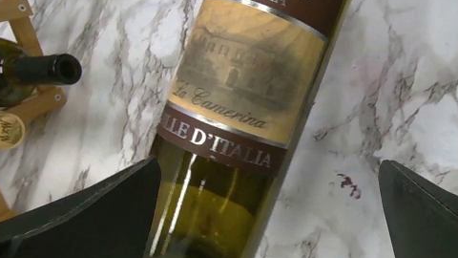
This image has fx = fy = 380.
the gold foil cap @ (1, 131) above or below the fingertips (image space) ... above
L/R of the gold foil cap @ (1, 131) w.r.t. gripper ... left
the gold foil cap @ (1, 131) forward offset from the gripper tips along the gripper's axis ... 8.4 centimetres
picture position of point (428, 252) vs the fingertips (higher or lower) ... lower
